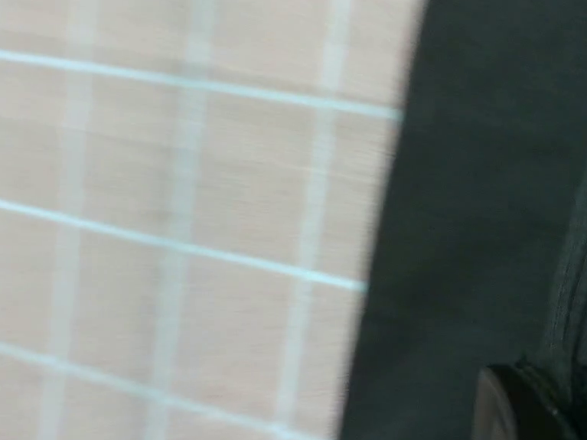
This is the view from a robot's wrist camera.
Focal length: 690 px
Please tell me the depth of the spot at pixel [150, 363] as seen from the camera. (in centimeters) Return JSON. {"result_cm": 20.1}
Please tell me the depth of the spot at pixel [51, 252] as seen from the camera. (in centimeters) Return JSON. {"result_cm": 20.9}
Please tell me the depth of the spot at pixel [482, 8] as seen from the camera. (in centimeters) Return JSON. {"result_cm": 16.2}
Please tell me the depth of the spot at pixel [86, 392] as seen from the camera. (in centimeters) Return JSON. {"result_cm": 20.9}
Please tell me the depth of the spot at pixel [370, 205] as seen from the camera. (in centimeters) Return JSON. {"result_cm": 17.6}
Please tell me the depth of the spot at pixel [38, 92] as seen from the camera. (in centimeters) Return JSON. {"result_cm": 20.6}
